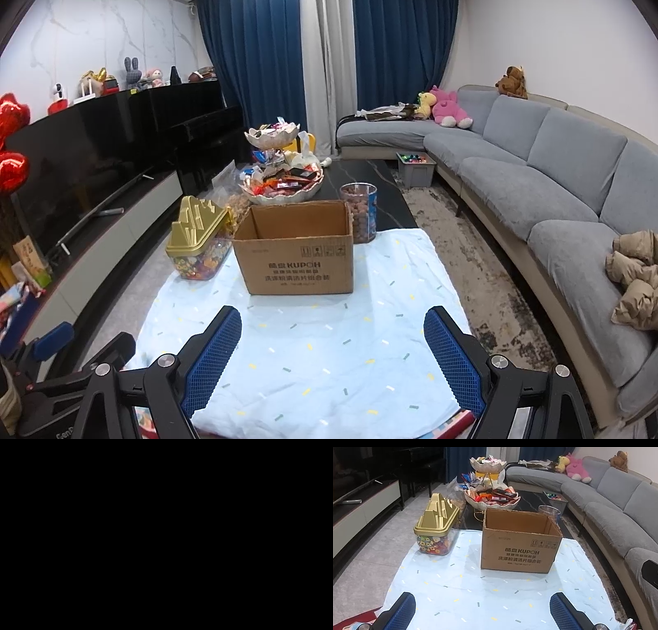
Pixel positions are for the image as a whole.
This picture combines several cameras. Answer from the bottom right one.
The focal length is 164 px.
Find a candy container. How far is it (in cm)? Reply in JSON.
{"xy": [435, 536], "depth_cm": 52.2}
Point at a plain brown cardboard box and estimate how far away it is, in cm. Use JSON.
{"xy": [519, 543], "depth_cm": 45.1}
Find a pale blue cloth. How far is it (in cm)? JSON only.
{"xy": [485, 606], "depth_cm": 41.5}
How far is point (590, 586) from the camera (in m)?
0.468
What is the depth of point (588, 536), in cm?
150.7
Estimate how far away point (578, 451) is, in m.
2.285
